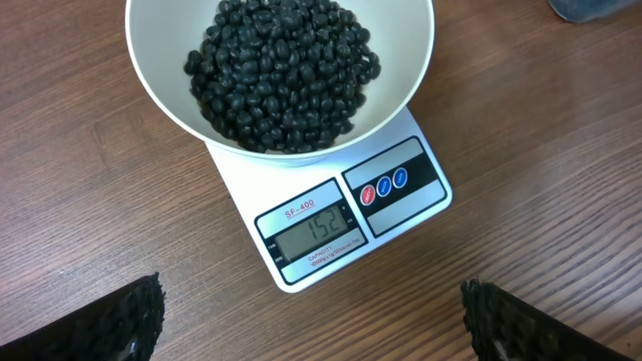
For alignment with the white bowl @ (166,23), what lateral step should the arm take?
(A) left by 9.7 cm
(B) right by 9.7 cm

(A) left by 9.7 cm

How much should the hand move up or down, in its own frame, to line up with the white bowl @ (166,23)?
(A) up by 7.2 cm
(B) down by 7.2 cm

(A) up by 7.2 cm

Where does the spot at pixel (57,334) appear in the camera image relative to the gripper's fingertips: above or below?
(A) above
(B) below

(B) below

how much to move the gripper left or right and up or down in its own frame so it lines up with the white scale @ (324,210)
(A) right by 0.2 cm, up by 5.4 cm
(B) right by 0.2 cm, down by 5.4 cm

(B) right by 0.2 cm, down by 5.4 cm

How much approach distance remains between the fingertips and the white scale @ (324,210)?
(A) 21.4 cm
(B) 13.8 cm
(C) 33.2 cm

(B) 13.8 cm

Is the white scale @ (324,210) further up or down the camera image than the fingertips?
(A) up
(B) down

(A) up

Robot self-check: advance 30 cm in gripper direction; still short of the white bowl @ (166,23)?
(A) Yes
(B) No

(B) No

